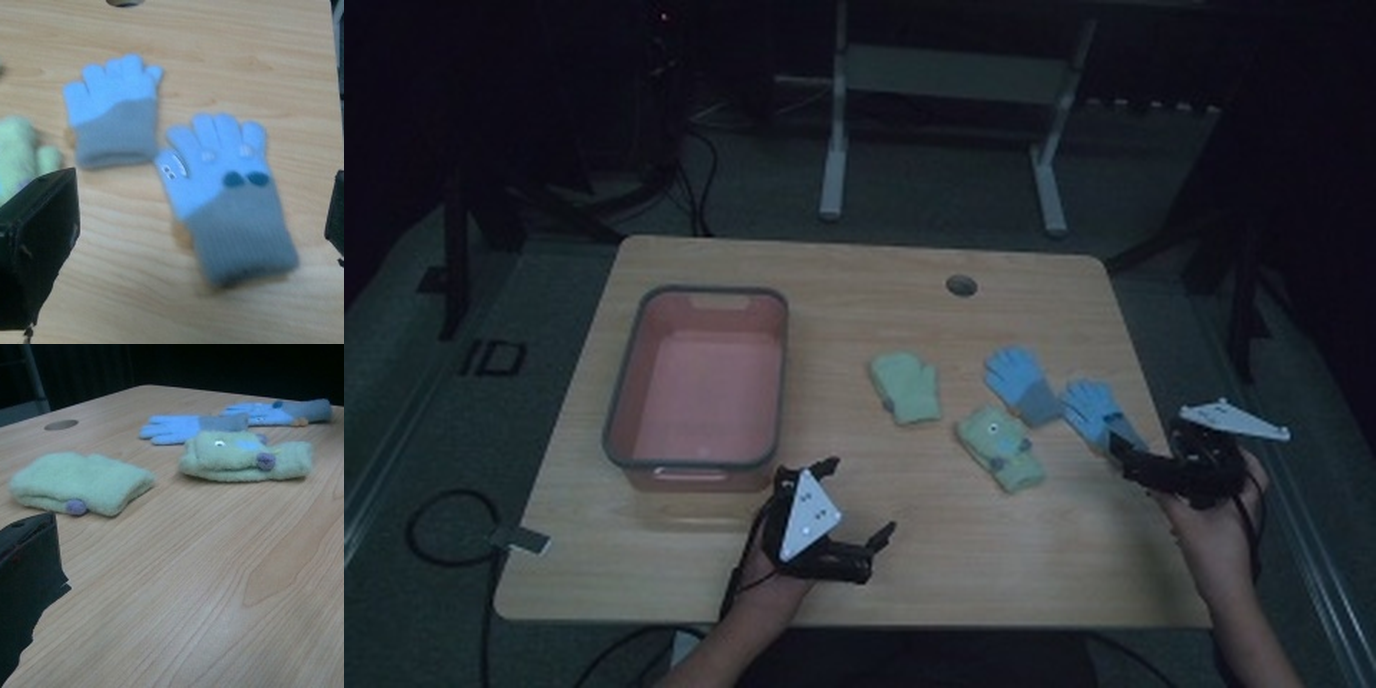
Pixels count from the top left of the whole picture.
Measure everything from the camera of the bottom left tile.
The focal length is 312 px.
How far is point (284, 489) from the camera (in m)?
0.256
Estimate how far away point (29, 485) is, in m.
0.255
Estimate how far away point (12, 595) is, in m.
0.069
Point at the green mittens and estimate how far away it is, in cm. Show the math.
Pixel: (83, 482)
Opposite edges: (14, 477), (146, 491)
Span in the image = sqrt((146 - 14)^2 + (491 - 477)^2) = 133 px
True span ≈ 11.3 cm
Depth = focal length * true span / span in the image = 312 * 11.3 / 133 = 26.5 cm
